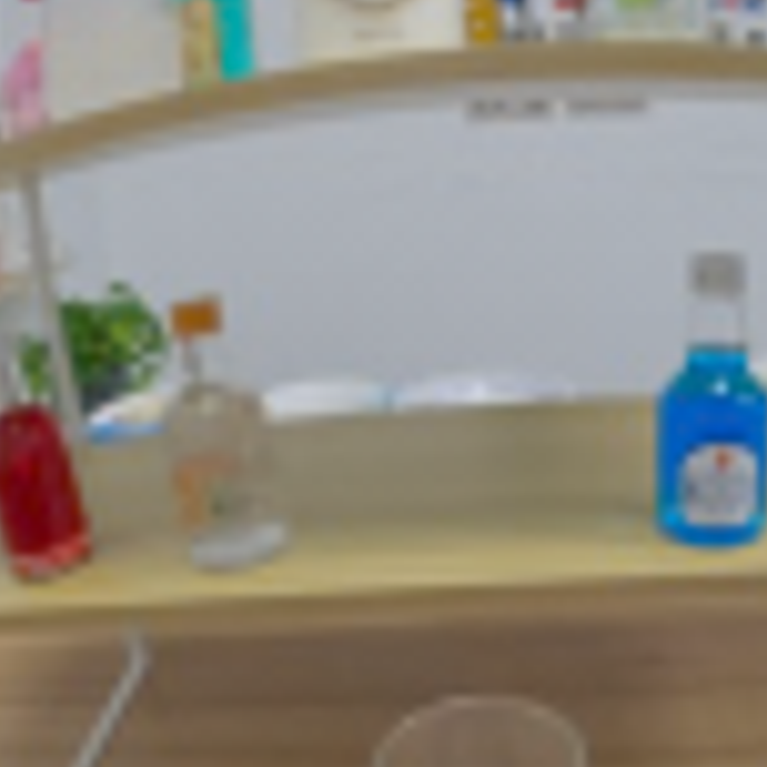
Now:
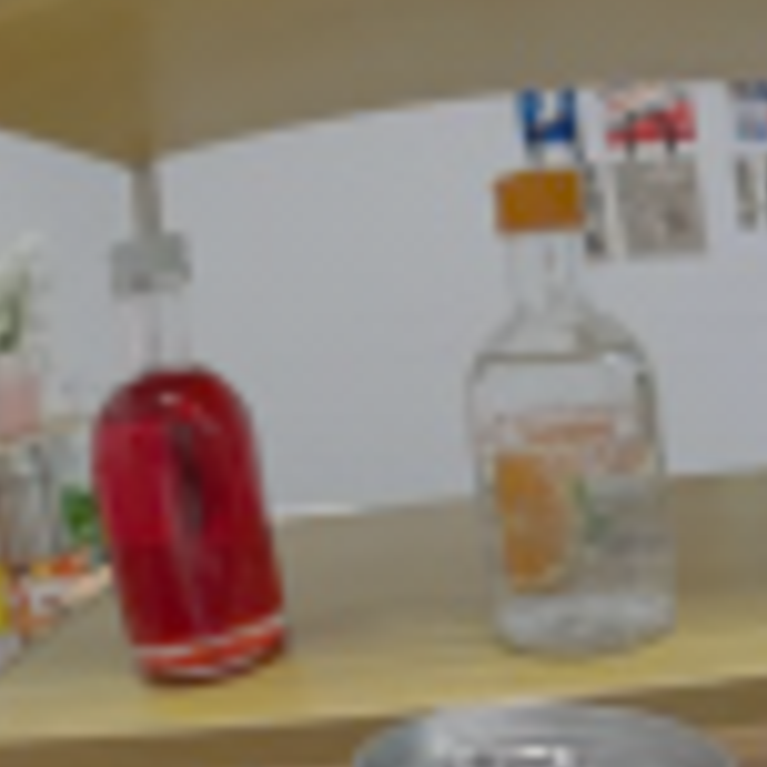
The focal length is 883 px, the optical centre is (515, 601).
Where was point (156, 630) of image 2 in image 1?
[17, 548]
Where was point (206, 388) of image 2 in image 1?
[35, 418]
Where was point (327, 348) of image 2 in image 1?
[276, 192]
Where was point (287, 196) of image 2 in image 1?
hidden
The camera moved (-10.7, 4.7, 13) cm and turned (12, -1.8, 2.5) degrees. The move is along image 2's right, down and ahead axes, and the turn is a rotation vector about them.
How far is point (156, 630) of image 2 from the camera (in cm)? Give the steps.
Same point in image 1: (17, 548)
Lens distortion: too large to triangulate
Depth ~ 18.3 cm
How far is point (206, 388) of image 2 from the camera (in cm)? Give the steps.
Same point in image 1: (35, 418)
Lens distortion: too large to triangulate
Depth ~ 17.7 cm
